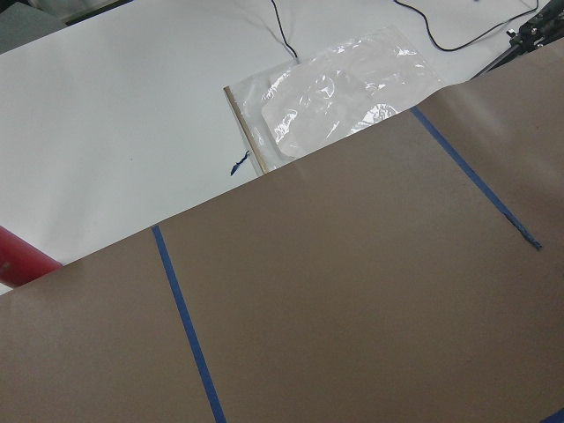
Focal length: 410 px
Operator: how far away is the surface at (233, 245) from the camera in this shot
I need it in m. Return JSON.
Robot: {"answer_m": 0.531}
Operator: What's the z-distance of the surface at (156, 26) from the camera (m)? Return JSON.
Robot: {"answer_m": 0.932}
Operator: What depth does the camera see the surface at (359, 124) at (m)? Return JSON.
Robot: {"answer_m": 0.729}
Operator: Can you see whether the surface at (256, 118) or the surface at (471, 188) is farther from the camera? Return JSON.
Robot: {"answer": "surface at (256, 118)"}
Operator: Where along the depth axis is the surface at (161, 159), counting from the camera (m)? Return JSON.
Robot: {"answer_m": 0.747}
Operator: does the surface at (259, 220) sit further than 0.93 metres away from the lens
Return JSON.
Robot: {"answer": false}
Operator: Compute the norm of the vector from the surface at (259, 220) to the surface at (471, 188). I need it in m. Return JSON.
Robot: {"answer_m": 0.276}
